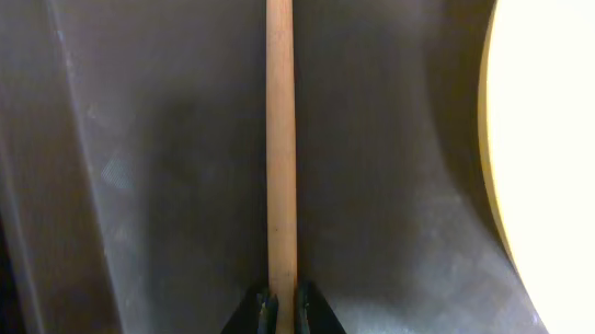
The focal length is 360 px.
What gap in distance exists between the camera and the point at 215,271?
0.309ft

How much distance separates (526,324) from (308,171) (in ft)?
0.232

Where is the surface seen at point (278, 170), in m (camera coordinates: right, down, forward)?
(-0.005, 0.001, 0.091)

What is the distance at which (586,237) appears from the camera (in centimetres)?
9.0

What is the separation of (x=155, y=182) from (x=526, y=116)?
0.303 feet

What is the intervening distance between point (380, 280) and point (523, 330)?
0.040 meters

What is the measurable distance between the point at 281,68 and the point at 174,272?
6.1 cm

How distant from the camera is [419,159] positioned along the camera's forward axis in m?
0.094

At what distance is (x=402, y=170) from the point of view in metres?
0.094

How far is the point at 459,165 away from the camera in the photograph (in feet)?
0.307

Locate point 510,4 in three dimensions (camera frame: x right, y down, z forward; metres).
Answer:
(0.046, -0.035, 0.079)

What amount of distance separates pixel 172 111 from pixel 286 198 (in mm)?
38

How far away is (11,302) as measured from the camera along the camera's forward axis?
8.5 centimetres

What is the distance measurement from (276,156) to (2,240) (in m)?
0.072

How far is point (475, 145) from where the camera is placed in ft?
0.307

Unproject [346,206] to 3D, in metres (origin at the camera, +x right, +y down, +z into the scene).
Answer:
(0.013, 0.010, 0.094)

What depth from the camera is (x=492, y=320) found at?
0.313 ft

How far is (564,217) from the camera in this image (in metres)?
0.089
